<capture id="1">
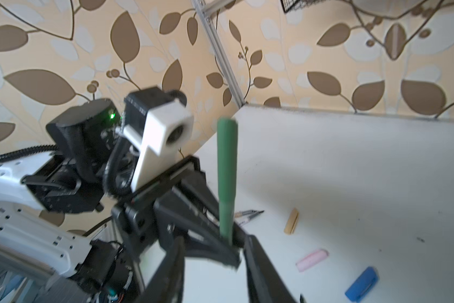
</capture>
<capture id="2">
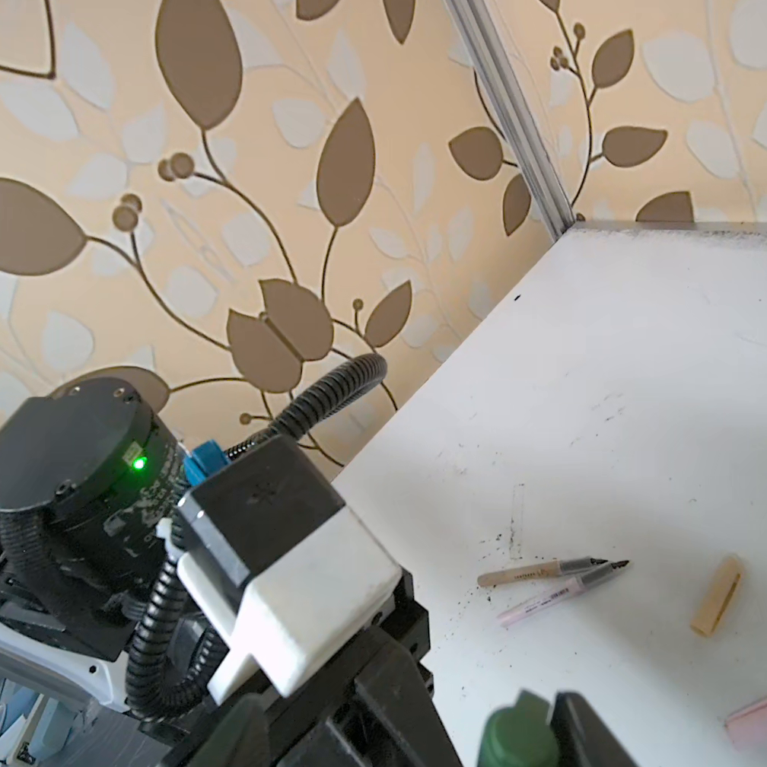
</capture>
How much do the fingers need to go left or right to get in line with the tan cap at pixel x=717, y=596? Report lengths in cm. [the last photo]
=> right 22.1
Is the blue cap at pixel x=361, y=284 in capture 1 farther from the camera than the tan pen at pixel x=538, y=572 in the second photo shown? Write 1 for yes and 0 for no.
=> 0
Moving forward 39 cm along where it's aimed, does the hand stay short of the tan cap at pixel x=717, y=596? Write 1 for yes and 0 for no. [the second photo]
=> 0
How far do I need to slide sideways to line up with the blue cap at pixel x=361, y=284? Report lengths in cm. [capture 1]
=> right 22.4
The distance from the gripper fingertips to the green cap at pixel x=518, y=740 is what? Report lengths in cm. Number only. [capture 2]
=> 2.6
